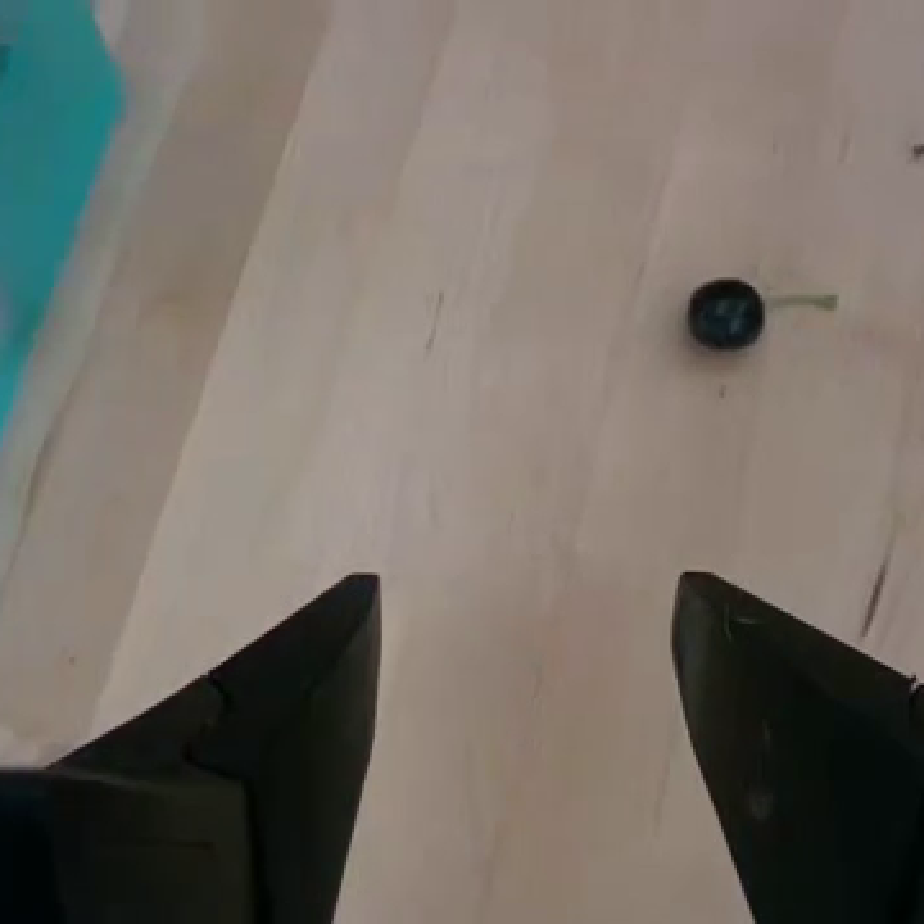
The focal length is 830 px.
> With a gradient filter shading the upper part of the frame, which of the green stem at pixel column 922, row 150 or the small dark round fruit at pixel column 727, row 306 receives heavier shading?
the green stem
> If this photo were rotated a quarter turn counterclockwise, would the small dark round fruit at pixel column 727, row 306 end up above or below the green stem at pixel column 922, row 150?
below
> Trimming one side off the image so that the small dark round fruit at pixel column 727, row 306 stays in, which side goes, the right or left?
left
